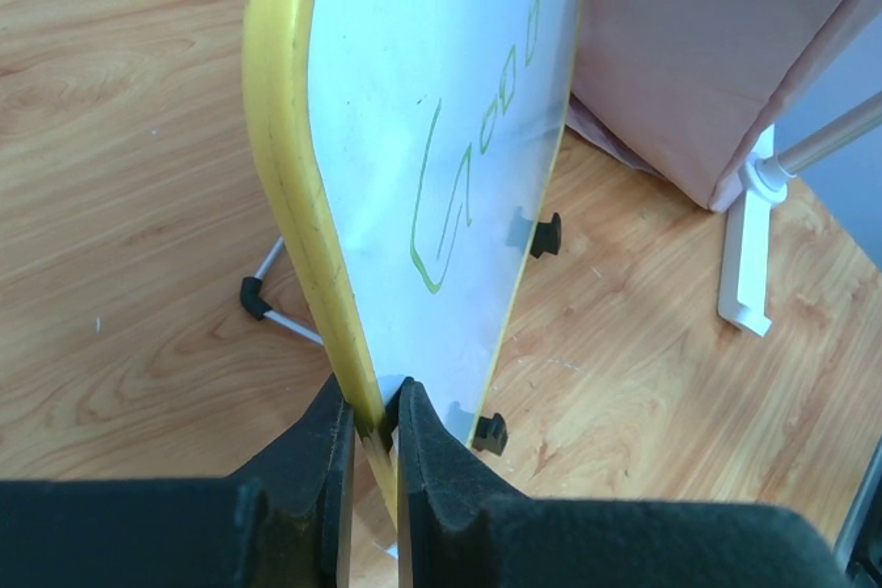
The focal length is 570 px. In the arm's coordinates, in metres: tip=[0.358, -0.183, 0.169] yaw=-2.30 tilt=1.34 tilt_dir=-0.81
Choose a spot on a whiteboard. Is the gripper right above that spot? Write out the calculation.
Whiteboard: pixel (435, 72)
Going straight down, the gripper lands at: (375, 390)
Offset right in the image ≈ -0.009 m (measured parallel to the ground, though from here the point appears right of the landing spot)
Offset up in the image ≈ 0.050 m
Image right, in the arm's axes = (cos(yaw), sin(yaw)) = (cos(-2.30), sin(-2.30)) = (-0.666, -0.746)
Image up, in the arm's axes = (-sin(yaw), cos(yaw)) = (0.746, -0.666)
Move = offset right × image right + offset up × image up = -0.009 × (-0.666, -0.746) + 0.050 × (0.746, -0.666) = (0.043, -0.027) m
Target = tip + move = (0.358, -0.183) + (0.043, -0.027) = (0.401, -0.210) m
Distance to move = √(0.043² + (-0.027)²) = 0.051 m
Lined up (within 0.02 m)? 0.051 ≥ 0.02, so no
